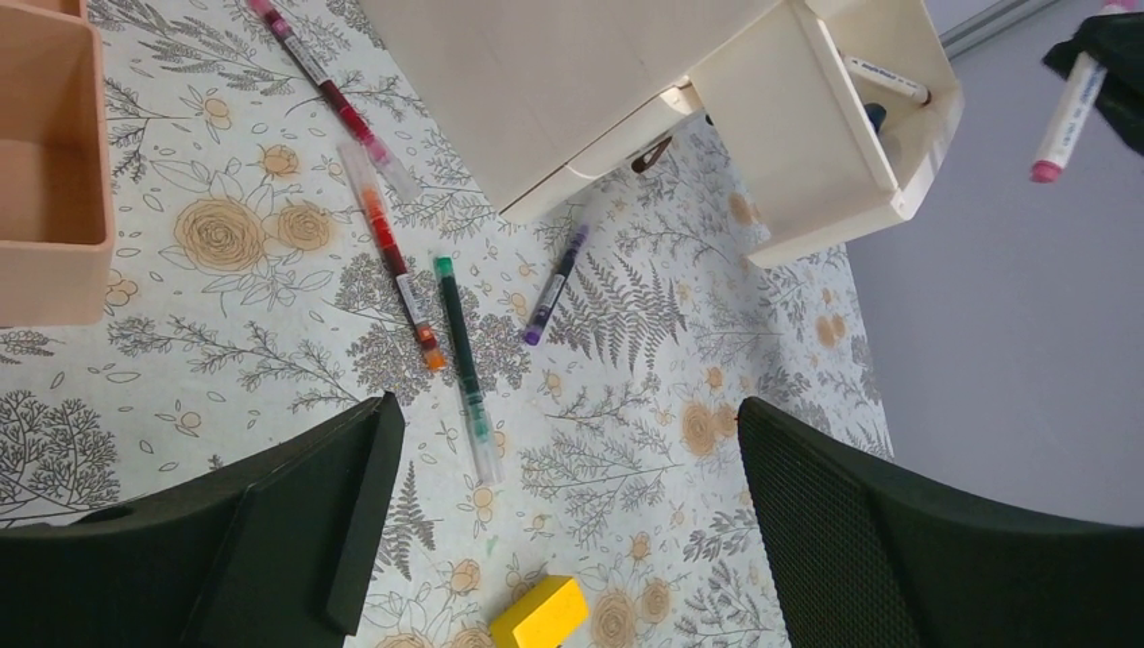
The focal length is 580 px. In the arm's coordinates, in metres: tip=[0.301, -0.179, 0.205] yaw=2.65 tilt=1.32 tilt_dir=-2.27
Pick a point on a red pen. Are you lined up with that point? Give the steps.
Red pen: at (363, 181)
Spot straight below the gripper: (321, 477)
Gap right in the image ≈ -0.006 m (as if seen from straight overhead; perspective puts the point's pixel right of the landing spot)
Gap up in the image ≈ 0.168 m
Image right, in the arm's axes = (cos(yaw), sin(yaw)) = (cos(2.65), sin(2.65)) = (-0.882, 0.472)
Image up, in the arm's axes = (-sin(yaw), cos(yaw)) = (-0.472, -0.882)
Move = gap right * image right + gap up * image up = -0.006 * (-0.882, 0.472) + 0.168 * (-0.472, -0.882) = (-0.074, -0.151) m
Goal = tip + move = (0.301, -0.179) + (-0.074, -0.151) = (0.227, -0.330) m
Distance to move = sqrt((-0.074)^2 + (-0.151)^2) = 0.168 m
Lined up (within 0.02 m)? 0.168 >= 0.02, so no
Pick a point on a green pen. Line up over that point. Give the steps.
Green pen: at (486, 459)
Spot straight below the gripper: (321, 477)
Gap right in the image ≈ 0.090 m
Gap up in the image ≈ 0.018 m
Image right, in the arm's axes = (cos(yaw), sin(yaw)) = (cos(2.65), sin(2.65)) = (-0.882, 0.472)
Image up, in the arm's axes = (-sin(yaw), cos(yaw)) = (-0.472, -0.882)
Move = gap right * image right + gap up * image up = 0.090 * (-0.882, 0.472) + 0.018 * (-0.472, -0.882) = (-0.088, 0.027) m
Goal = tip + move = (0.301, -0.179) + (-0.088, 0.027) = (0.213, -0.152) m
Distance to move = sqrt((-0.088)^2 + 0.027^2) = 0.092 m
Lined up before the move (within 0.02 m)? 0.092 >= 0.02, so no
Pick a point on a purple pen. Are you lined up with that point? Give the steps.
Purple pen: at (553, 289)
Spot straight below the gripper: (321, 477)
Gap right in the image ≈ 0.134 m
Gap up in the image ≈ 0.141 m
Image right, in the arm's axes = (cos(yaw), sin(yaw)) = (cos(2.65), sin(2.65)) = (-0.882, 0.472)
Image up, in the arm's axes = (-sin(yaw), cos(yaw)) = (-0.472, -0.882)
Move = gap right * image right + gap up * image up = 0.134 * (-0.882, 0.472) + 0.141 * (-0.472, -0.882) = (-0.185, -0.061) m
Goal = tip + move = (0.301, -0.179) + (-0.185, -0.061) = (0.116, -0.240) m
Distance to move = sqrt((-0.185)^2 + (-0.061)^2) = 0.195 m
Lined up (within 0.02 m)? 0.195 >= 0.02, so no
